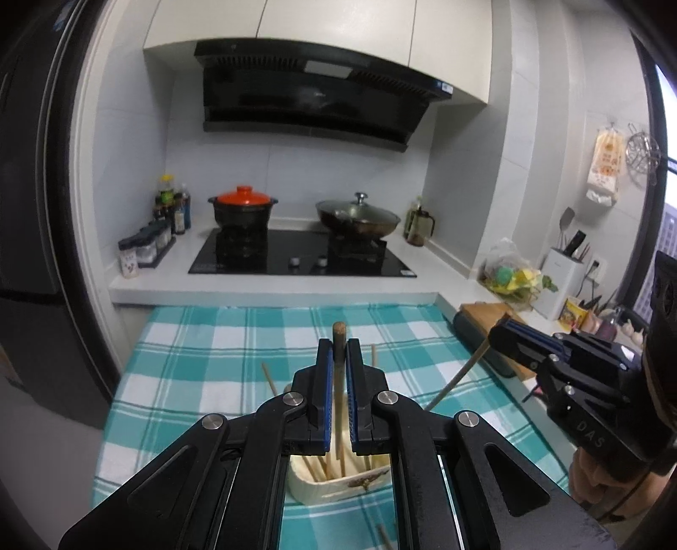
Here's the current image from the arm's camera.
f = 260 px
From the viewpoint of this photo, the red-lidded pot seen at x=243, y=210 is 78.2 centimeters away.
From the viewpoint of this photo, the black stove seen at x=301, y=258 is 88.1 centimeters away.
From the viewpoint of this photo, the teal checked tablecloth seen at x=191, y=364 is 47.2 centimeters away.
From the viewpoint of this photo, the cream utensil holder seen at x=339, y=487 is 23.7 centimeters away.
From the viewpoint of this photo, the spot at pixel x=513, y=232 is 90.9 centimeters away.
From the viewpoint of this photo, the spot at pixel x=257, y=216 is 83.2 centimeters away.
